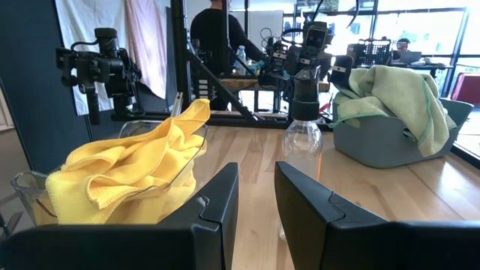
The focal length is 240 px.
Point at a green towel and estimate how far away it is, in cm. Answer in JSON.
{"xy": [394, 92], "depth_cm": 47.1}
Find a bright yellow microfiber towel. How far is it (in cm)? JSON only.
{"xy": [112, 187], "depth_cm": 23.5}
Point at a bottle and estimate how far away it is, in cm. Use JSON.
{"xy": [302, 148], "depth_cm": 27.3}
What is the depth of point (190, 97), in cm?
79.6
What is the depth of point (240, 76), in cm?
199.1
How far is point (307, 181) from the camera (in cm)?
8.3
